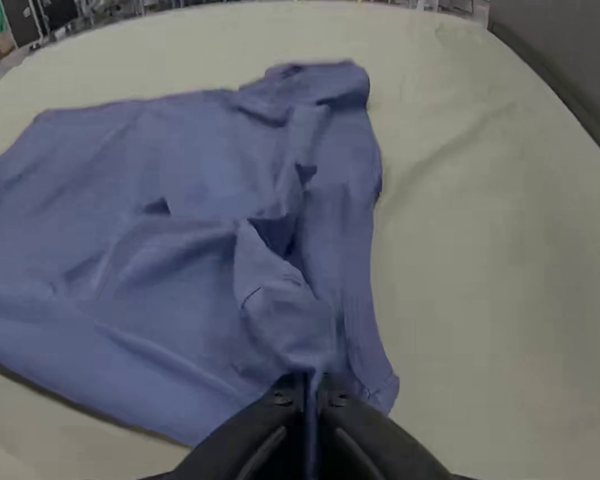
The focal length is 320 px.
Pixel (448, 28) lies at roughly 74 cm from the camera.
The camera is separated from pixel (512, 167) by 34 cm.
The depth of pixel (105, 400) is 16 cm.
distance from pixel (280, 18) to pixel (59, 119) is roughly 64 cm
